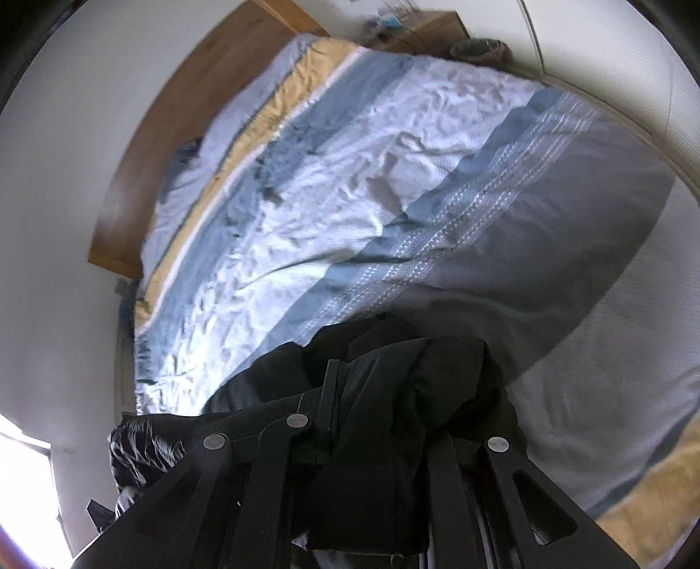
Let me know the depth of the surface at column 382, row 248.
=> around 35.6cm
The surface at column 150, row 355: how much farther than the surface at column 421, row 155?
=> around 57.3cm
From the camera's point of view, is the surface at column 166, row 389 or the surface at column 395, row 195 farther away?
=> the surface at column 166, row 389
